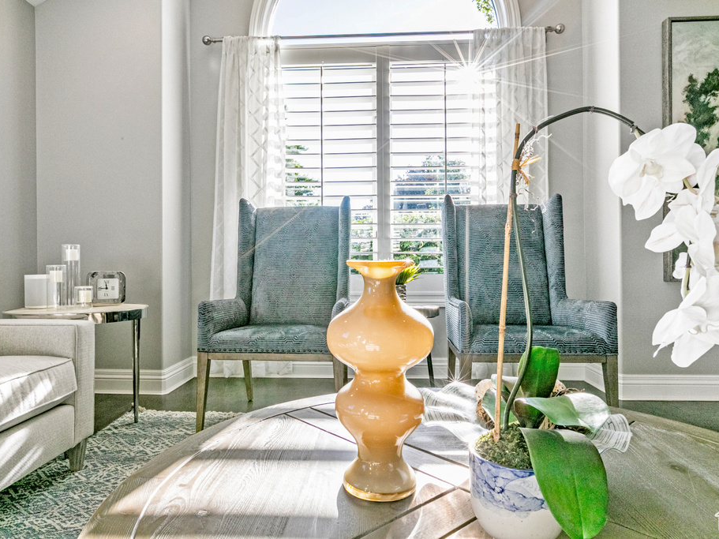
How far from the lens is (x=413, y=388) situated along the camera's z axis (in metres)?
0.74

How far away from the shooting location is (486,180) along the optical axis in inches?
132

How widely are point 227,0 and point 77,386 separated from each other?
2.96 meters

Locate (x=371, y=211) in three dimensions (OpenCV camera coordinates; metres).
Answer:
(0.08, -0.43, 3.54)

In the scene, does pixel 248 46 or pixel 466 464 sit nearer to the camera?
pixel 466 464

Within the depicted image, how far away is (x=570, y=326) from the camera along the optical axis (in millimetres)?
2397

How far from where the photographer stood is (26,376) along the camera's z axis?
152 centimetres

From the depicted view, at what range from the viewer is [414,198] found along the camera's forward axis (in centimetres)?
350

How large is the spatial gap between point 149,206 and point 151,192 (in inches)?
3.4

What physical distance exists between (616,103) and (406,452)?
2907 mm

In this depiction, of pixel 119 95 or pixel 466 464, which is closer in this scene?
pixel 466 464

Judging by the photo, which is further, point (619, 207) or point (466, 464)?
point (619, 207)

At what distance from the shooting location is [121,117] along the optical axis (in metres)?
3.03

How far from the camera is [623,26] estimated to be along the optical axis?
296 centimetres

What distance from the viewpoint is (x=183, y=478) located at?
746mm

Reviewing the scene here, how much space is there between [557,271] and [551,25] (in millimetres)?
1941

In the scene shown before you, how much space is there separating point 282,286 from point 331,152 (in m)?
1.30

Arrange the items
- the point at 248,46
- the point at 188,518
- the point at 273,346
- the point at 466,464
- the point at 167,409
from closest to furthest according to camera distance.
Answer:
the point at 188,518
the point at 466,464
the point at 273,346
the point at 167,409
the point at 248,46

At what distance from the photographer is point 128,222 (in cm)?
302

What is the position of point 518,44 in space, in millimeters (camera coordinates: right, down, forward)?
(1095, -1549, 3329)

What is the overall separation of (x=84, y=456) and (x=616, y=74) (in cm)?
346

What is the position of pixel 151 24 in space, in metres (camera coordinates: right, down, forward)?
(-1.33, -1.56, 3.01)

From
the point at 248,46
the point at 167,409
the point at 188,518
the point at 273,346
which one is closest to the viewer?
the point at 188,518
